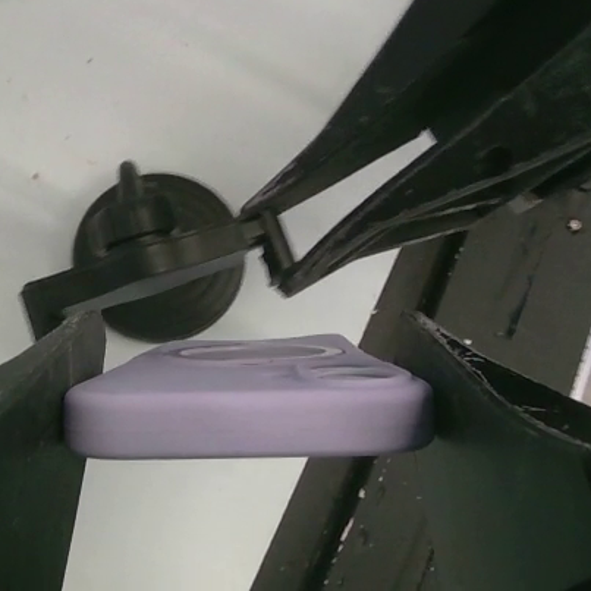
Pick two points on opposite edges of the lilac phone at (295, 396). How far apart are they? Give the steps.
Actual size ≈ 7.0 cm
Edges: (66, 400), (429, 394)
Size in pixels = √((429 - 66)² + (400 - 394)²) = 363 px
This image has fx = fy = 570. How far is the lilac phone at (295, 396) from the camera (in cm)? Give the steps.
Distance from the camera = focal length · actual size / size in pixels = 570 · 7.0 / 363 = 11.0 cm
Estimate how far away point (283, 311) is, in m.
0.399
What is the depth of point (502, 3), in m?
0.137
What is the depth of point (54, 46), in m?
0.405
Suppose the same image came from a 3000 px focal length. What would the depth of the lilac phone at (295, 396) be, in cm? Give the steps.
Distance from the camera = focal length · actual size / size in pixels = 3000 · 7.0 / 363 = 57.9 cm
